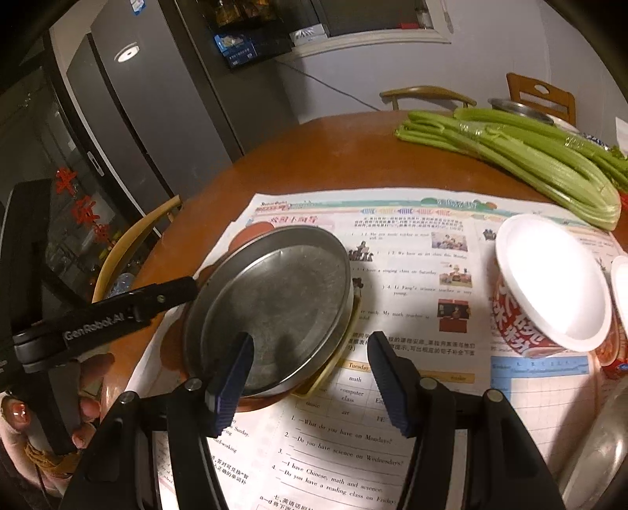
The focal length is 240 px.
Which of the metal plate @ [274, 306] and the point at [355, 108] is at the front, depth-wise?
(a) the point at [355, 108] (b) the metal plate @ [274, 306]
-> b
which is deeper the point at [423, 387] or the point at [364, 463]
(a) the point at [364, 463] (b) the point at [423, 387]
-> a
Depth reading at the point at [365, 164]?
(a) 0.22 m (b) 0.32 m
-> b
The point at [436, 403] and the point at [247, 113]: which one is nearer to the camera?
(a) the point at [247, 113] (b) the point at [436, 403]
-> b
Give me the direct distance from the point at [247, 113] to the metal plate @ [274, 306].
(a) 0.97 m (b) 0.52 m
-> a
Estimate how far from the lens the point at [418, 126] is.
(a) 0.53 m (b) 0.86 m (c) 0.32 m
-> c
